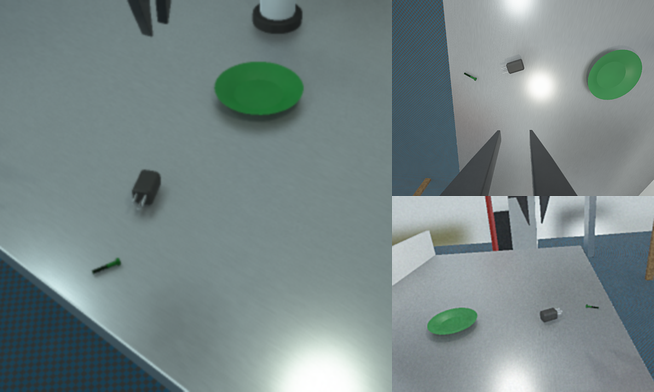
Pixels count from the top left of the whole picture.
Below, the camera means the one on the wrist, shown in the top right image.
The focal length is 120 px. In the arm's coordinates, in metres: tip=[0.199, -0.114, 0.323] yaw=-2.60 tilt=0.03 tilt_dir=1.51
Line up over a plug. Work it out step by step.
Plug: pixel (514, 66)
Spot straight below the gripper: (522, 74)
Gap right in the image ≈ -0.018 m
Gap up in the image ≈ 0.027 m
Image right, in the arm's axes = (cos(yaw), sin(yaw)) = (cos(-2.60), sin(-2.60)) = (-0.857, -0.516)
Image up, in the arm's axes = (-sin(yaw), cos(yaw)) = (0.516, -0.857)
Move = gap right × image right + gap up × image up = -0.018 × (-0.857, -0.516) + 0.027 × (0.516, -0.857) = (0.029, -0.014) m
Target = tip + move = (0.199, -0.114) + (0.029, -0.014) = (0.228, -0.128) m
Length of the move = √(0.029² + (-0.014)²) = 0.032 m
Already lined up (within 0.02 m)? 0.032 ≥ 0.02, so no
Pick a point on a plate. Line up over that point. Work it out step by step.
Plate: pixel (614, 74)
Spot straight below the gripper: (522, 74)
Gap right in the image ≈ 0.262 m
Gap up in the image ≈ -0.006 m
Image right, in the arm's axes = (cos(yaw), sin(yaw)) = (cos(-2.60), sin(-2.60)) = (-0.857, -0.516)
Image up, in the arm's axes = (-sin(yaw), cos(yaw)) = (0.516, -0.857)
Move = gap right × image right + gap up × image up = 0.262 × (-0.857, -0.516) + (-0.006) × (0.516, -0.857) = (-0.228, -0.130) m
Target = tip + move = (0.199, -0.114) + (-0.228, -0.130) = (-0.029, -0.244) m
Length of the move = √((-0.228)² + (-0.130)²) = 0.262 m
Already lined up (within 0.02 m)? 0.262 ≥ 0.02, so no
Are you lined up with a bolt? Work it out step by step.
Bolt: pixel (470, 76)
Spot straight below the gripper: (522, 74)
Gap right in the image ≈ -0.150 m
Gap up in the image ≈ -0.002 m
Image right, in the arm's axes = (cos(yaw), sin(yaw)) = (cos(-2.60), sin(-2.60)) = (-0.857, -0.516)
Image up, in the arm's axes = (-sin(yaw), cos(yaw)) = (0.516, -0.857)
Move = gap right × image right + gap up × image up = -0.150 × (-0.857, -0.516) + (-0.002) × (0.516, -0.857) = (0.128, 0.079) m
Target = tip + move = (0.199, -0.114) + (0.128, 0.079) = (0.327, -0.035) m
Length of the move = √(0.128² + 0.079²) = 0.150 m
Lined up (within 0.02 m)? 0.150 ≥ 0.02, so no
